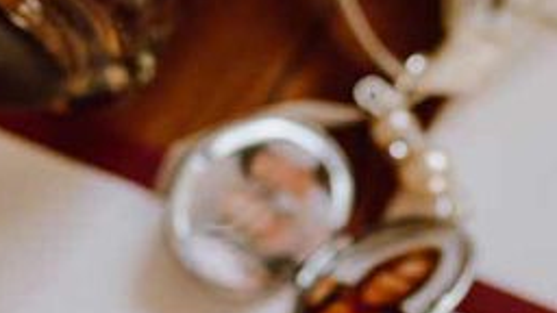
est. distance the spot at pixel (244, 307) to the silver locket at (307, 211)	15 mm
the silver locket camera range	371 mm
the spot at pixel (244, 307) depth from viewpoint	369 mm
